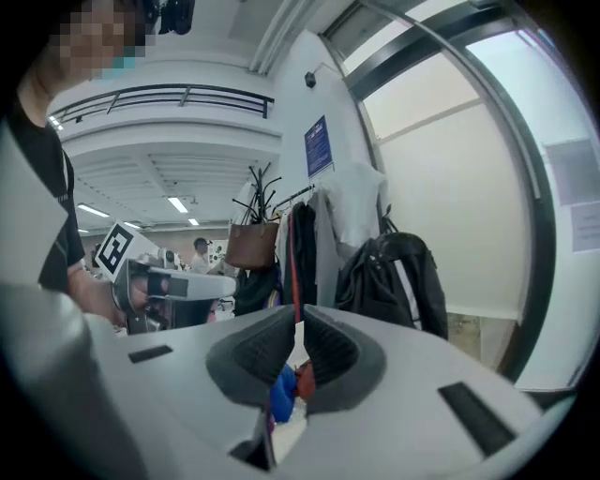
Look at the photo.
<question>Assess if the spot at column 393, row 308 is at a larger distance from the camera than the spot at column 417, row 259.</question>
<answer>Nope</answer>
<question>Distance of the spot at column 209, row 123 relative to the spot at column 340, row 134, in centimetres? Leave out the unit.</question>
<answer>155.8</answer>
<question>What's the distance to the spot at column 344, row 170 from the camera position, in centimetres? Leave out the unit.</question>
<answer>67.0</answer>
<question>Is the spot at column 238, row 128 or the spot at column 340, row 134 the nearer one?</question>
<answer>spot at column 340, row 134</answer>
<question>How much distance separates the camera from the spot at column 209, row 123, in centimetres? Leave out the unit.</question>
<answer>123.0</answer>
